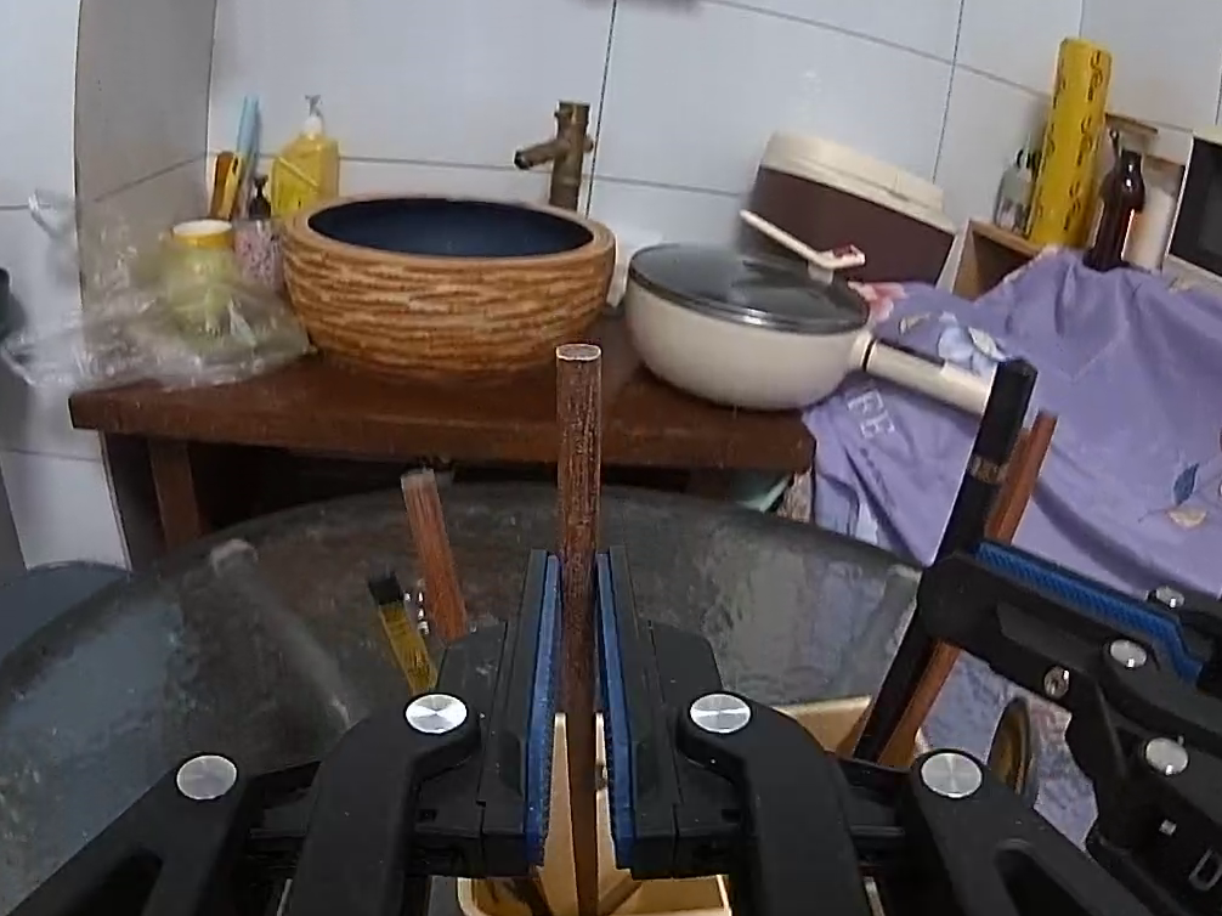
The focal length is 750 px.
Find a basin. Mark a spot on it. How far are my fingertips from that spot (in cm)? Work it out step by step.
Where the fingertips would meet: pixel (581, 571), depth ≈ 13.1 cm
Basin: pixel (403, 287), depth ≈ 68.6 cm
Ahead = object depth - fingertip depth = 68.6 - 13.1 = 55.5 cm
Right of the fingertips ≈ -16.8 cm
Down from the fingertips ≈ -12.0 cm
Total distance = √(ahead² + right² + down²) = √(55.5² + (-16.8)² + (-12.0)²) = 59.2 cm
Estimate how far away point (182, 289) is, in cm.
70.7
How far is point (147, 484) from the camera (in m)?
0.817
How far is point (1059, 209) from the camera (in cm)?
101.8
